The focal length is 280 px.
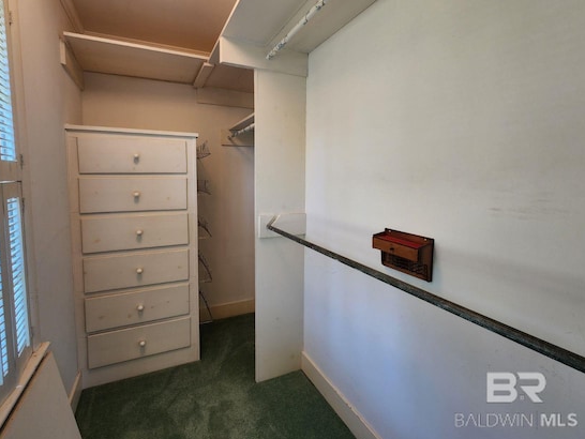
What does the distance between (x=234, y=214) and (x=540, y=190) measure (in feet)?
7.63

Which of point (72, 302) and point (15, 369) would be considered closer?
point (15, 369)

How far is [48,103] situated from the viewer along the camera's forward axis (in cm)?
133

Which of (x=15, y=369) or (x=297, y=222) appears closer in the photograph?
(x=15, y=369)

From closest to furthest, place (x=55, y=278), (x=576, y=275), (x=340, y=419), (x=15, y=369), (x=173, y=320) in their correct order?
1. (x=576, y=275)
2. (x=15, y=369)
3. (x=55, y=278)
4. (x=340, y=419)
5. (x=173, y=320)

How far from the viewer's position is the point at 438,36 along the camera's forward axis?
0.99 meters

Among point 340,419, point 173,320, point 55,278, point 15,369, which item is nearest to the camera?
point 15,369

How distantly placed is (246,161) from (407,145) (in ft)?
6.01

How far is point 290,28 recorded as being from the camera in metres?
1.43

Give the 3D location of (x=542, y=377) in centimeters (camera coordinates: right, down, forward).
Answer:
(68, 43, 82)

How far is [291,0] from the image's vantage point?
4.02 ft

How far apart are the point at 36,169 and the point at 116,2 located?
48.4 inches

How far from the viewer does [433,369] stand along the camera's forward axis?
1121 millimetres

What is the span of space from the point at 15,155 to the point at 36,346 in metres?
0.75

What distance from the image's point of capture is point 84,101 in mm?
2076

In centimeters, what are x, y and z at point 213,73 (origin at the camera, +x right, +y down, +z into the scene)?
(-63, -117, 212)

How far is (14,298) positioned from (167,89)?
1.99 meters

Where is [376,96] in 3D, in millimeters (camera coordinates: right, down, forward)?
(385, -568, 1268)

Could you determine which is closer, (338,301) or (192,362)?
(338,301)

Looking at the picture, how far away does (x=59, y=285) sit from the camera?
146 centimetres

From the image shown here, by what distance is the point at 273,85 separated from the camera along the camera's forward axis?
1696mm

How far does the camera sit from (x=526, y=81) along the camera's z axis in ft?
2.56

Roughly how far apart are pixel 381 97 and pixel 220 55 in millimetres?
954
